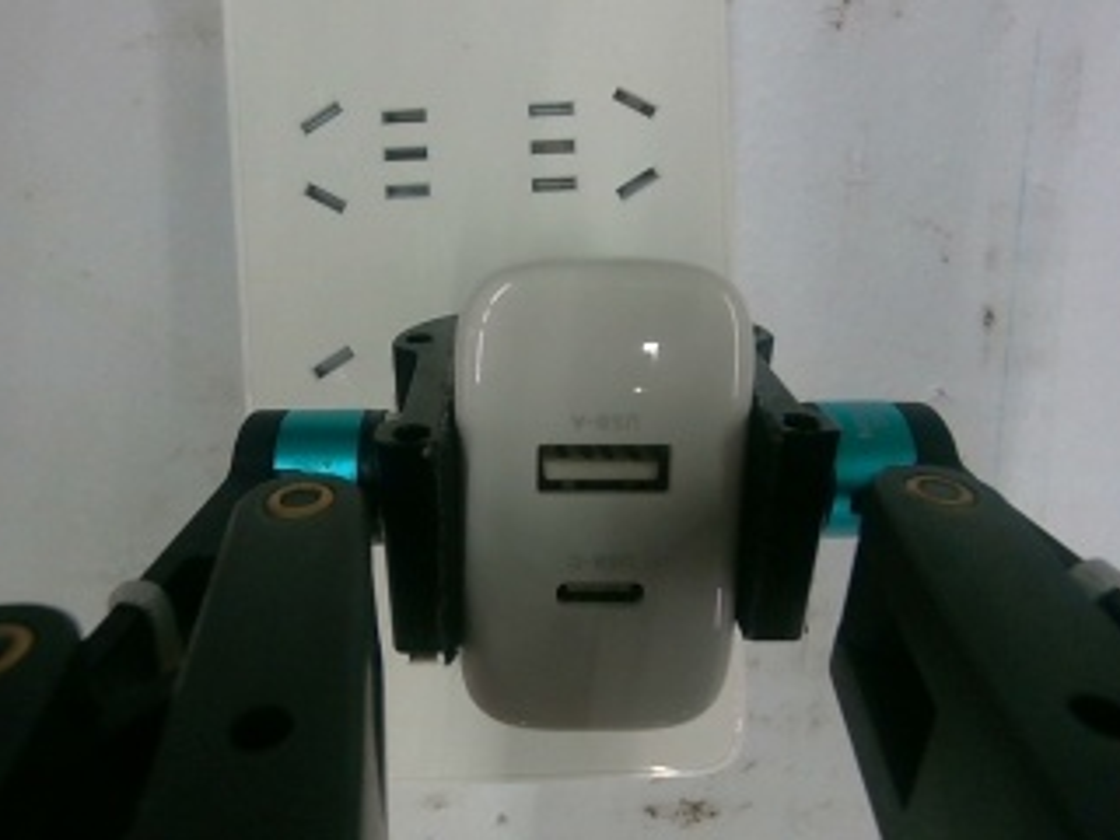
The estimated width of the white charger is 32 millimeters.
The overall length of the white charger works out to 58 millimeters.
